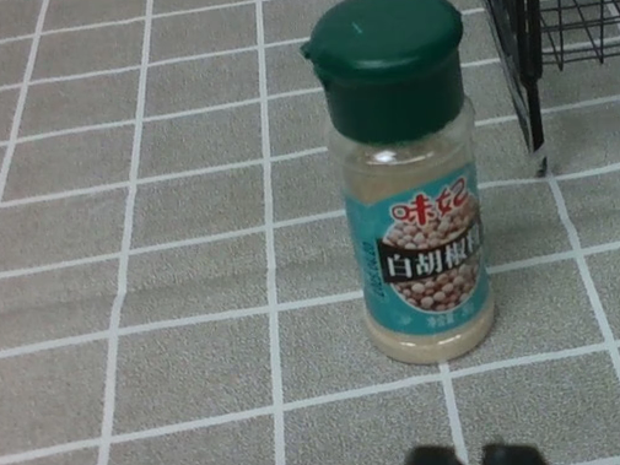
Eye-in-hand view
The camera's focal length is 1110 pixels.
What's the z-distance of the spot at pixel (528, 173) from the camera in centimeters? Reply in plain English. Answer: The camera sees the spot at pixel (528, 173) at a depth of 36.9 cm.
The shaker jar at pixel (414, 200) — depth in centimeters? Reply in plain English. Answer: From the viewpoint of this photo, the shaker jar at pixel (414, 200) is 27.5 cm away.
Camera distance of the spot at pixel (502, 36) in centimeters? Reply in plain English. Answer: Seen from the camera, the spot at pixel (502, 36) lies at a depth of 39.9 cm.
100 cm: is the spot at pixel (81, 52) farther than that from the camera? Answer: no
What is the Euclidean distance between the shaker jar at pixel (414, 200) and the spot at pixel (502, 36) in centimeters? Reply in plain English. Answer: The distance of the shaker jar at pixel (414, 200) from the spot at pixel (502, 36) is about 14.7 cm.
